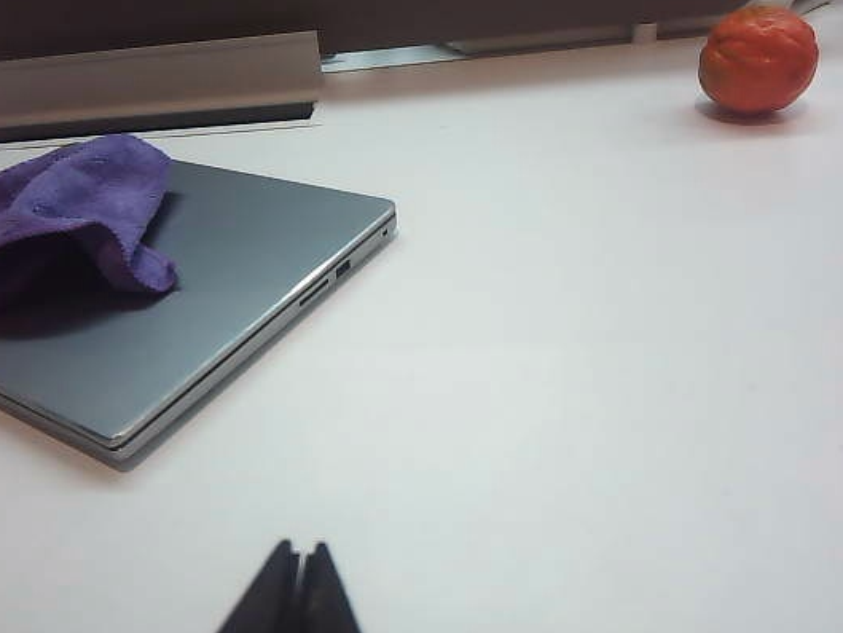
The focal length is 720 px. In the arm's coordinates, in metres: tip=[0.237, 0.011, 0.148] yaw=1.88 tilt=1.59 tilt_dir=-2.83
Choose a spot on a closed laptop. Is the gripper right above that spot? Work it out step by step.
Closed laptop: at (220, 310)
Spot straight below the gripper: below the image
Offset right in the image ≈ -0.086 m
Offset up in the image ≈ 0.245 m
Image right, in the arm's axes = (cos(yaw), sin(yaw)) = (cos(1.88), sin(1.88)) = (-0.304, 0.953)
Image up, in the arm's axes = (-sin(yaw), cos(yaw)) = (-0.953, -0.304)
Move = offset right × image right + offset up × image up = -0.086 × (-0.304, 0.953) + 0.245 × (-0.953, -0.304) = (-0.207, -0.156) m
Goal = tip + move = (0.237, 0.011) + (-0.207, -0.156) = (0.030, -0.145) m
Length of the move = √((-0.207)² + (-0.156)²) = 0.259 m
Lined up (within 0.02 m)? 0.259 ≥ 0.02, so no
